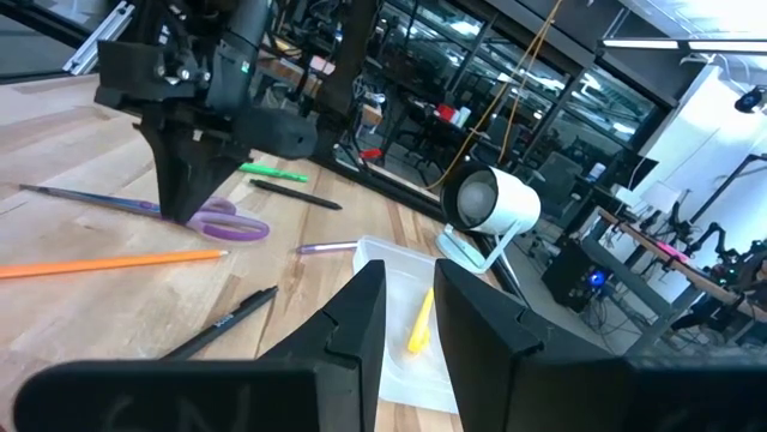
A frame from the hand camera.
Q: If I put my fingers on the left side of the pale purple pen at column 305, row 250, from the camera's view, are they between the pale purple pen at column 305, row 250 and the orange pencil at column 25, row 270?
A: Yes.
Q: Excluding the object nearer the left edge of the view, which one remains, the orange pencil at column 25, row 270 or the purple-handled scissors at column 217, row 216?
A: The purple-handled scissors.
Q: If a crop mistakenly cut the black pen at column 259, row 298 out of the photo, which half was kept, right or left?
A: Right.
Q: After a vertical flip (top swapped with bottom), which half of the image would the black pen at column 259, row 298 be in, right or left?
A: Left.
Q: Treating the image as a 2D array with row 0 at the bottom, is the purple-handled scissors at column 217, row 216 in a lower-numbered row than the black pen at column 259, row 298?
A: No.
